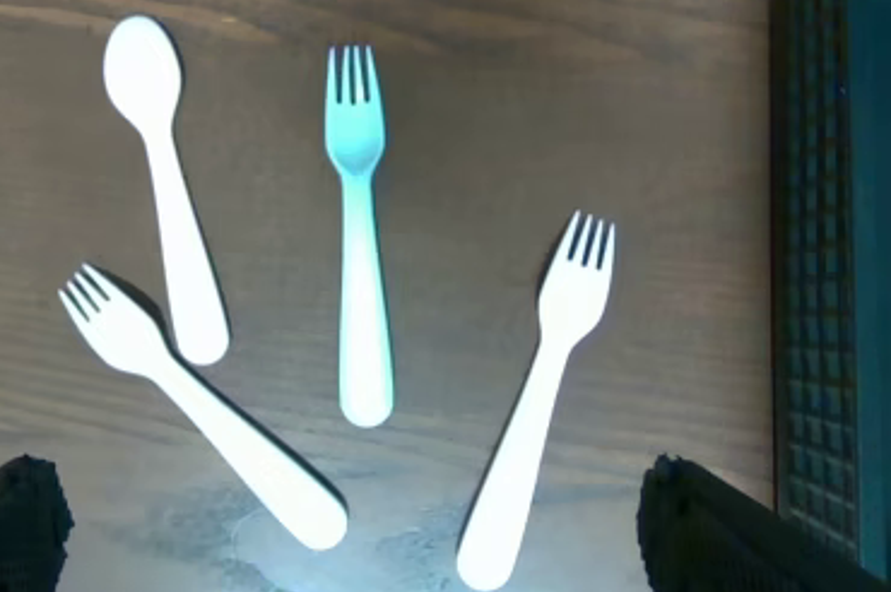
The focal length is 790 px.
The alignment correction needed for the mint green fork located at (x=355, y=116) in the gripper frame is 0.5 centimeters to the right and 3.5 centimeters down.
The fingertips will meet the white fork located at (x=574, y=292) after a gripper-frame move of 9.6 centimeters to the right, 9.5 centimeters down and 20.8 centimeters forward.
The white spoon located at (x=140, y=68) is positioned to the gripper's left.
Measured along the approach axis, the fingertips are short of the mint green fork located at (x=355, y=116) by 25.5 centimeters.
